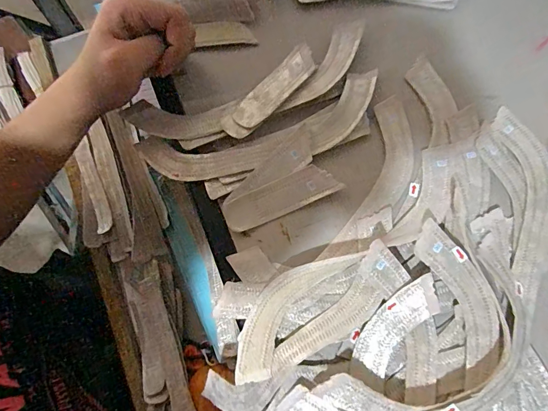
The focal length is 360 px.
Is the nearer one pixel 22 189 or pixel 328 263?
pixel 328 263

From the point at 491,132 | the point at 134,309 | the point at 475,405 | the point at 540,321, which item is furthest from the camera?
the point at 134,309

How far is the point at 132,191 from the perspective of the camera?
412mm

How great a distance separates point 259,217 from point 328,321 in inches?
3.77

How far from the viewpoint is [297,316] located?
0.269 meters

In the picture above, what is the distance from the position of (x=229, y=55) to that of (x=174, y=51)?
0.235 feet

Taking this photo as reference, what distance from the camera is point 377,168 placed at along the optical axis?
301 mm

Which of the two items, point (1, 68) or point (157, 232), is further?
point (1, 68)

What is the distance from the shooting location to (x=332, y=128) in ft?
1.002

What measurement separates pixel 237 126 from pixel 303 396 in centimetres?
21.1

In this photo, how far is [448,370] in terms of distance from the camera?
0.254 meters

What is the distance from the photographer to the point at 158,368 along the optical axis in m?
0.362

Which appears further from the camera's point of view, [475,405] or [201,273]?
[201,273]

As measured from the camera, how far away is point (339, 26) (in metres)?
0.333

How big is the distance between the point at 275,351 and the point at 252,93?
0.210m

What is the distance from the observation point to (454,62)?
0.328 m

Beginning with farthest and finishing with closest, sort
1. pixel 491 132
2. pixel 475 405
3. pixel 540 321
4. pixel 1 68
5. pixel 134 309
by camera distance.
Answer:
pixel 1 68 → pixel 134 309 → pixel 491 132 → pixel 540 321 → pixel 475 405

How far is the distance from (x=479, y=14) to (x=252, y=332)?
0.350m

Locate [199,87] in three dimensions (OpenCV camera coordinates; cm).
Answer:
(-6.8, -10.7, 33.1)

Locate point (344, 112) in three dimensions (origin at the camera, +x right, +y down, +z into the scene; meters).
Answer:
(0.059, -0.079, 0.307)

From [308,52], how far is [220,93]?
0.286 feet

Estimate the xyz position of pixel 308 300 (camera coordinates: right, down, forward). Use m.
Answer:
(0.026, 0.071, 0.271)

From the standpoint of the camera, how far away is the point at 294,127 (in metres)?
0.308
